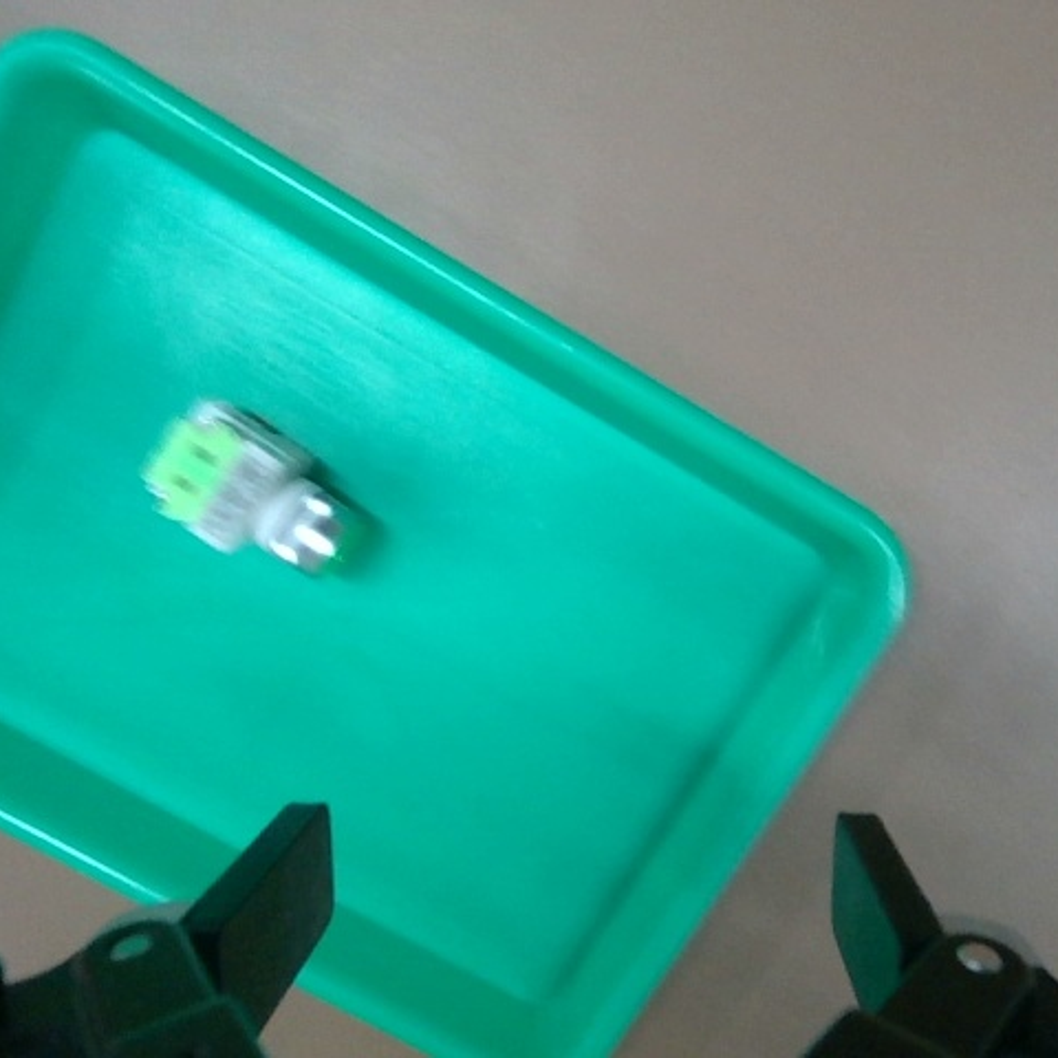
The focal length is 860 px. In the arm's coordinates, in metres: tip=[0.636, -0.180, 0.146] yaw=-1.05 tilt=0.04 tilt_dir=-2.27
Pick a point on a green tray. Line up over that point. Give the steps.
Green tray: pixel (613, 618)
Where the gripper would land: (604, 659)
Offset right in the image ≈ 0.003 m
Offset up in the image ≈ 0.015 m
Image right, in the arm's axes = (cos(yaw), sin(yaw)) = (cos(-1.05), sin(-1.05)) = (0.498, -0.867)
Image up, in the arm's axes = (-sin(yaw), cos(yaw)) = (0.867, 0.498)
Move = offset right × image right + offset up × image up = 0.003 × (0.498, -0.867) + 0.015 × (0.867, 0.498) = (0.014, 0.005) m
New position = tip + move = (0.636, -0.180) + (0.014, 0.005) = (0.650, -0.175) m
Distance to move = √(0.014² + 0.005²) = 0.015 m
Lined up before the move (within 0.02 m)? 0.015 < 0.02, so yes
